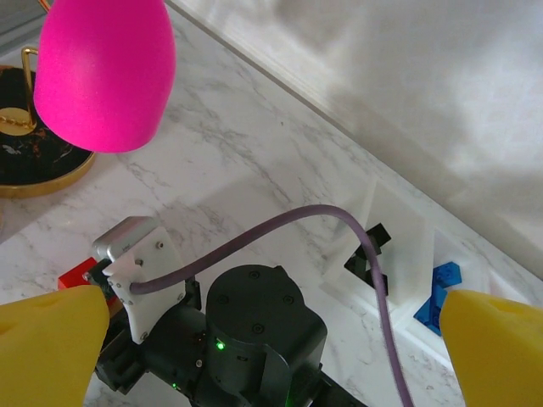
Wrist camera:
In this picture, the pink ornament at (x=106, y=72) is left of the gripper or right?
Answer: left
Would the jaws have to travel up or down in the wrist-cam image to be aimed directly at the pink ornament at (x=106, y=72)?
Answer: up
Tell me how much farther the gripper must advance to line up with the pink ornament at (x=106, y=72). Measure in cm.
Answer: 13.5
